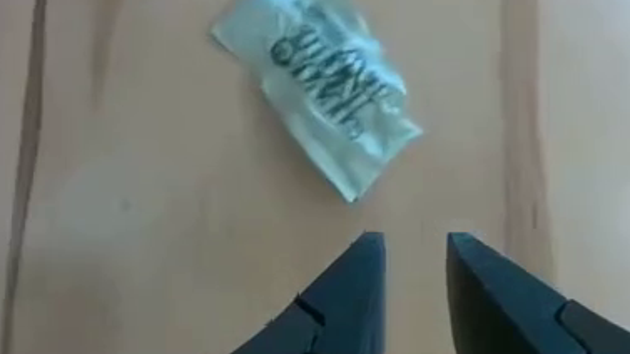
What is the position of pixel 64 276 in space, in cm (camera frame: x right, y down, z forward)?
(-5.6, 2.2, 13.0)

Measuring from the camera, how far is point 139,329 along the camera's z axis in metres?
0.13

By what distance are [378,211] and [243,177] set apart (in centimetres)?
3.6

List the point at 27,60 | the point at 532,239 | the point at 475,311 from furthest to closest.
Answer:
the point at 532,239, the point at 27,60, the point at 475,311

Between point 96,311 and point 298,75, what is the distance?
72 millimetres

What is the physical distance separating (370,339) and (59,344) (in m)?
0.09

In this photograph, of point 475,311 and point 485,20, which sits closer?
point 475,311

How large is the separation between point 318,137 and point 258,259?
3.4 cm

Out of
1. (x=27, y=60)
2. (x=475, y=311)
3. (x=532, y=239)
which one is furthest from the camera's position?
(x=532, y=239)

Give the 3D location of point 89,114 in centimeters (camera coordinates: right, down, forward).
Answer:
(-5.2, -1.5, 13.3)

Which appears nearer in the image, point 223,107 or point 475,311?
point 475,311

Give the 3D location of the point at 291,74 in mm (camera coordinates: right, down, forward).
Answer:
(-5, -25, 134)

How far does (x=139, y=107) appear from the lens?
5.33 inches

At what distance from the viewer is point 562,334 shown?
62 millimetres

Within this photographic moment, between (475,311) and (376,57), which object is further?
(376,57)

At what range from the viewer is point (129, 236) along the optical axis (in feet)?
0.44

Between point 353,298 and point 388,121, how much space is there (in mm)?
68

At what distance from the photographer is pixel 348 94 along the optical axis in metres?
0.14

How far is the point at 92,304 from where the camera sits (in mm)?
130

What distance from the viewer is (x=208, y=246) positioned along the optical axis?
5.35 inches

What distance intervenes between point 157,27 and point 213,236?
5.3 centimetres

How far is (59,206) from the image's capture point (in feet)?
0.43

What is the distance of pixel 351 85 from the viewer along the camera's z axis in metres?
0.13
